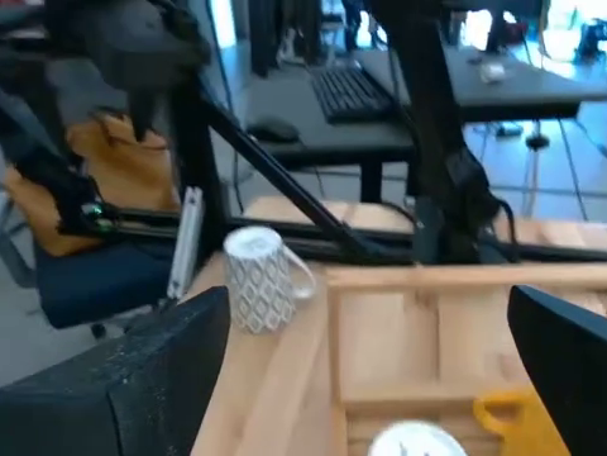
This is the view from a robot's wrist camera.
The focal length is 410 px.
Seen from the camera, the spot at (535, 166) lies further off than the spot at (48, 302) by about 1.781 m.
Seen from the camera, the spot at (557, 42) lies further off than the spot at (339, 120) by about 3.541 m.
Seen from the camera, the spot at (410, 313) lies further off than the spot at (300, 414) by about 0.108 m.
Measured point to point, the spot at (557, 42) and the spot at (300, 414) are 5.513 m apart.
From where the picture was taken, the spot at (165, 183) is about 1.250 m away.
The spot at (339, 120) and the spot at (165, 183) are 0.593 m apart.
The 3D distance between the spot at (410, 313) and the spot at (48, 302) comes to 0.881 m.
